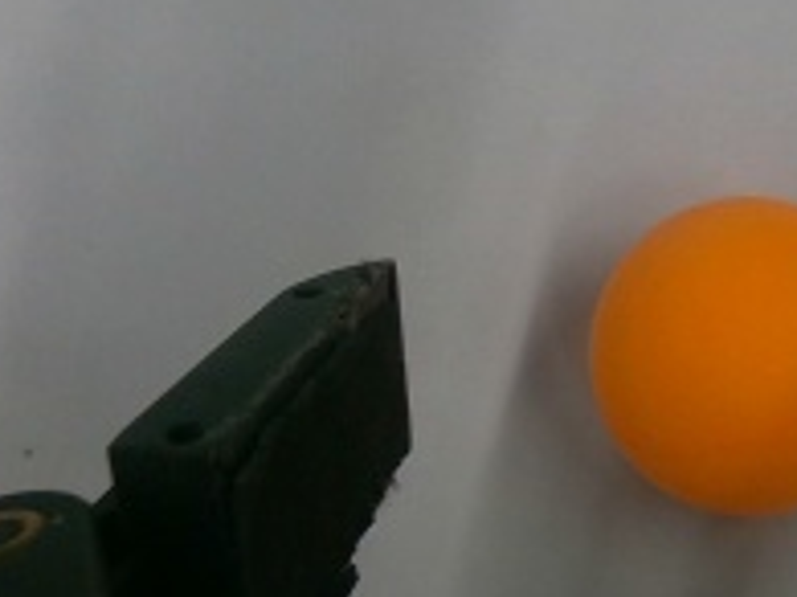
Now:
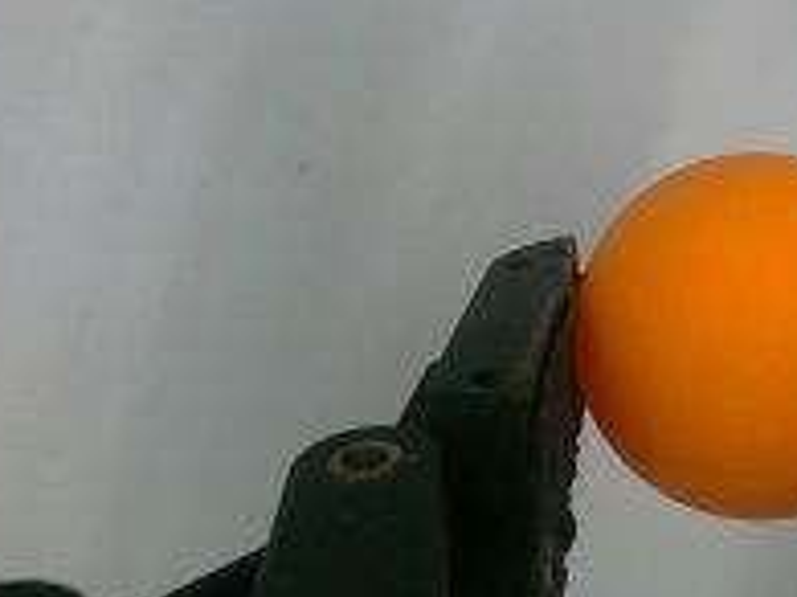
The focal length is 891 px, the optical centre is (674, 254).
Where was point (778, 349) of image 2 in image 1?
moved
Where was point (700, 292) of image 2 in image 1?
moved
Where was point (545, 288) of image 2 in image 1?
on the gripper
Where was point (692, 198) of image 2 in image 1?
moved
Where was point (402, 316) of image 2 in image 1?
out of view
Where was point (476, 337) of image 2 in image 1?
on the gripper
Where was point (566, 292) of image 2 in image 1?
on the gripper
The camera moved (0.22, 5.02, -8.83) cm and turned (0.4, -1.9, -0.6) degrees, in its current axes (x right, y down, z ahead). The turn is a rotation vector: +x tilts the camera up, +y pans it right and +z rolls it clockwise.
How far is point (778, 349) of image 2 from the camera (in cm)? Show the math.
In image 1: it moved, so can't triangulate
Depth by eye ≈ 7.6 cm
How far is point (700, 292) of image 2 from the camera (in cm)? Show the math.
In image 1: it moved, so can't triangulate
Depth by eye ≈ 7.8 cm
